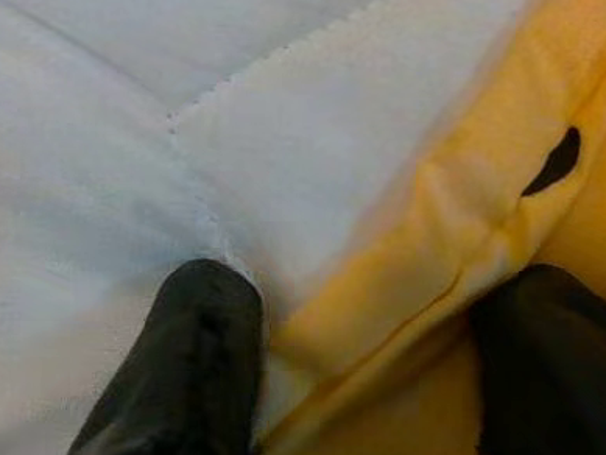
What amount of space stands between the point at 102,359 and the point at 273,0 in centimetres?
6.2

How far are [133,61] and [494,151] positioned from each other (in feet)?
0.17

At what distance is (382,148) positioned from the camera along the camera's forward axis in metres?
0.09

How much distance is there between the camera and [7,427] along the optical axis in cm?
10.3

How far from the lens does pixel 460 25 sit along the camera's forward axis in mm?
85

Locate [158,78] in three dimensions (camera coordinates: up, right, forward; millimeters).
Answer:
(21, -20, 90)

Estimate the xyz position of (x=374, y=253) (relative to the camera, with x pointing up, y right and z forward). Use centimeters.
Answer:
(-0.4, 1.0, 8.8)

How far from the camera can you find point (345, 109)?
0.289 ft

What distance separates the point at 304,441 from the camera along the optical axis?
0.09 meters

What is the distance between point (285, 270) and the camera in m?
0.09

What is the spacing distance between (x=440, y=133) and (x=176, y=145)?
0.04 metres

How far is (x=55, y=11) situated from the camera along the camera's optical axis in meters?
0.09

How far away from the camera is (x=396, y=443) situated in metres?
0.09

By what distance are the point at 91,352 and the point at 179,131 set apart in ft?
0.13

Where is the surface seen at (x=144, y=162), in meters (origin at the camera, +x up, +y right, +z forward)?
(0.009, -0.023, 0.092)

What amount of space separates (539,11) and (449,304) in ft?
0.13

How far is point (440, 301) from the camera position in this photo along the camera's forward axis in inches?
3.40

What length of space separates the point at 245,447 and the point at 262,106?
0.04m
